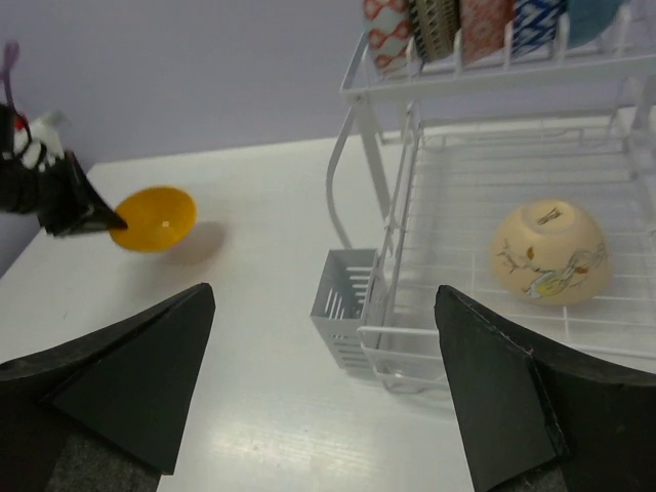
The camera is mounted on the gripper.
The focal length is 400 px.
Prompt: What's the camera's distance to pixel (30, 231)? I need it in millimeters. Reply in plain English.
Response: I'd estimate 833 mm.

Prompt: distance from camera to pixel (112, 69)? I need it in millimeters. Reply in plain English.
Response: Maybe 705 mm.

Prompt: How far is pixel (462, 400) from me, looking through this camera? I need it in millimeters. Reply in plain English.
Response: 117 mm, roughly.

